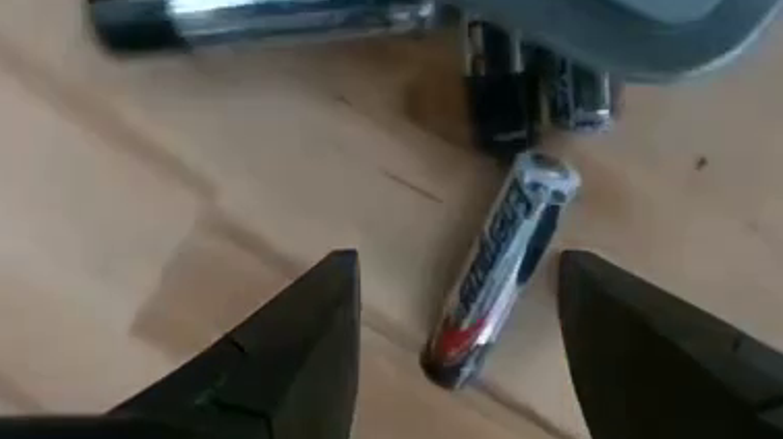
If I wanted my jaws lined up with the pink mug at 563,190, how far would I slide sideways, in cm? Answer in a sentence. This image doesn't seem to have a pink mug in it.
Point to a silvery battery. 496,270
